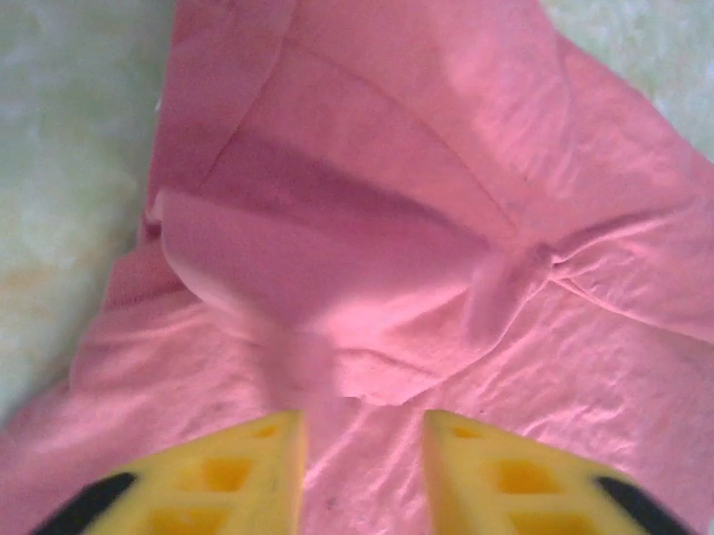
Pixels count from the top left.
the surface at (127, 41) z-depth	146 millimetres.
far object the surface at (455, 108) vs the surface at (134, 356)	The surface at (455, 108).
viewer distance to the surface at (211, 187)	164 millimetres.
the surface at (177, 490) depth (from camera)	62 millimetres.
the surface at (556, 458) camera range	69 millimetres.
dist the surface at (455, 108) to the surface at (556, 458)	190 millimetres.
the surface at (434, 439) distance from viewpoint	77 millimetres.
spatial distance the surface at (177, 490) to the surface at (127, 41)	146 millimetres.
